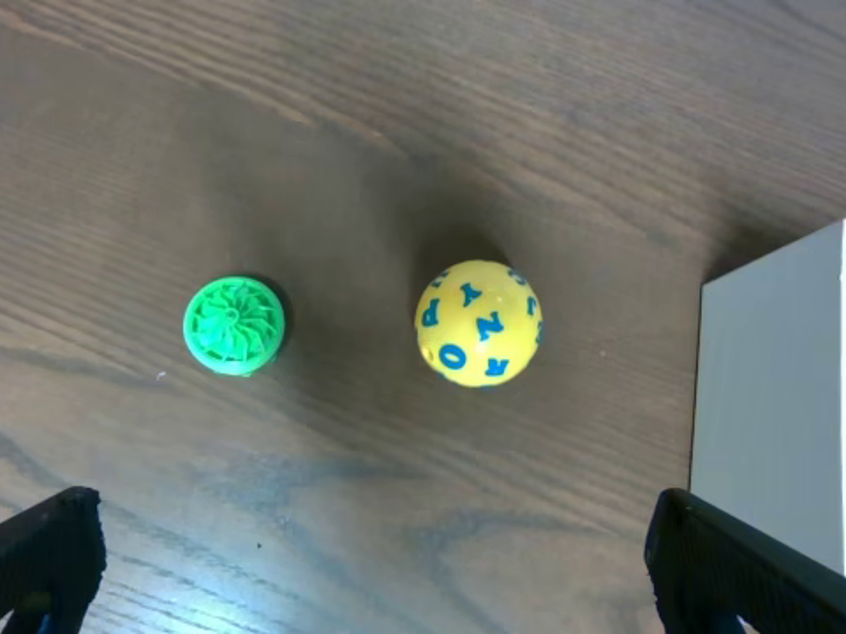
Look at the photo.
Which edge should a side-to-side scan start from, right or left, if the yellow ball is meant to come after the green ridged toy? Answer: left
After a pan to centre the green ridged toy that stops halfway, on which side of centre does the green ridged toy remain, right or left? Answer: left
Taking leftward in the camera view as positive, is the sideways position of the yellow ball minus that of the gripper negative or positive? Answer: negative
